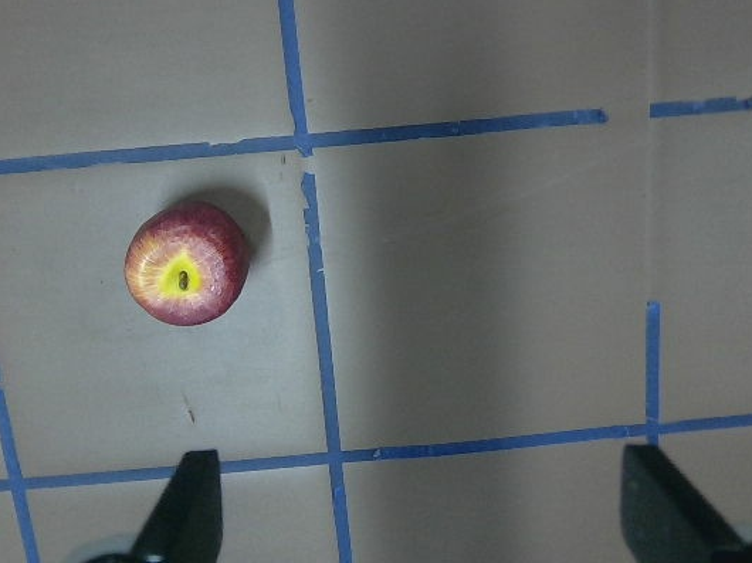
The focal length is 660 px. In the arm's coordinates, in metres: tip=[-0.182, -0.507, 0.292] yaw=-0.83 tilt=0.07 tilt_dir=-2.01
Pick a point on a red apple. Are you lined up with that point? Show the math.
Red apple: at (186, 258)
Spot straight below the gripper: (374, 230)
Error right in the image ≈ -0.115 m
Error up in the image ≈ -0.002 m
Image right, in the arm's axes = (cos(yaw), sin(yaw)) = (cos(-0.83), sin(-0.83)) = (0.675, -0.738)
Image up, in the arm's axes = (-sin(yaw), cos(yaw)) = (0.738, 0.675)
Move = error right * image right + error up * image up = -0.115 * (0.675, -0.738) + (-0.002) * (0.738, 0.675) = (-0.079, 0.084) m
Target = tip + move = (-0.182, -0.507) + (-0.079, 0.084) = (-0.261, -0.423) m
Length of the move = sqrt((-0.079)^2 + 0.084^2) = 0.115 m
Lined up (within 0.02 m)? 0.115 >= 0.02, so no
